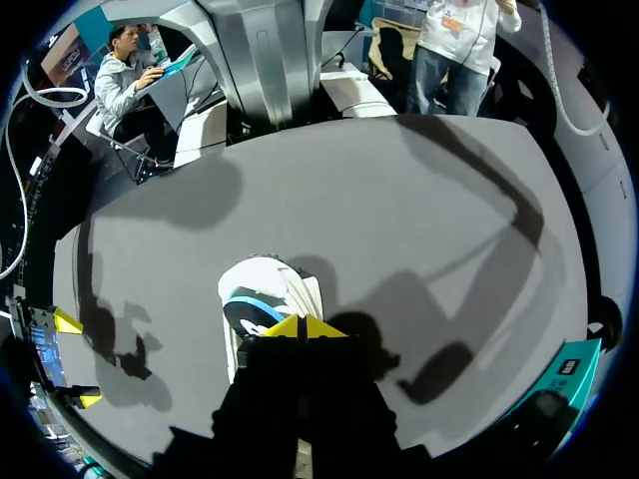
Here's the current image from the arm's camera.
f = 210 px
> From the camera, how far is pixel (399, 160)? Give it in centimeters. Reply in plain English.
From where the picture was taken, pixel (399, 160) is about 30.0 cm away.
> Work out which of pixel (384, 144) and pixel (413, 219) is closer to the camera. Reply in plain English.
In the comparison between pixel (384, 144) and pixel (413, 219), the closer to the camera is pixel (413, 219).
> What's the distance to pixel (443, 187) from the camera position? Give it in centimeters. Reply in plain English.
From where the picture was taken, pixel (443, 187) is about 28.2 cm away.
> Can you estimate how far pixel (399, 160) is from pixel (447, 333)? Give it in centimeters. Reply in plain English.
As the crow flies, pixel (447, 333) to pixel (399, 160) is 26.8 cm.
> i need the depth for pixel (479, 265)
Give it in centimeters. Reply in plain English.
Seen from the camera, pixel (479, 265) lies at a depth of 23.8 cm.
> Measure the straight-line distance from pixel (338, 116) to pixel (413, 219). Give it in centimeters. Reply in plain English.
The real-world distance between pixel (338, 116) and pixel (413, 219) is approximately 54.8 cm.
